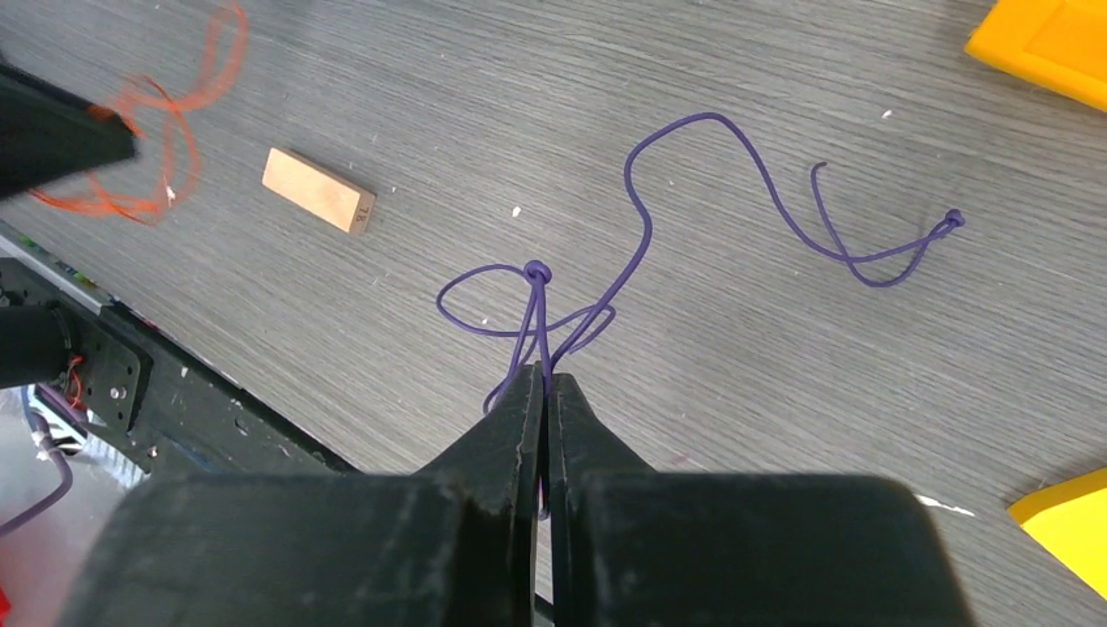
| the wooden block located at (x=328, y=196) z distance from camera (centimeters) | 32.7 |
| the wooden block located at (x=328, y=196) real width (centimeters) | 2.5 |
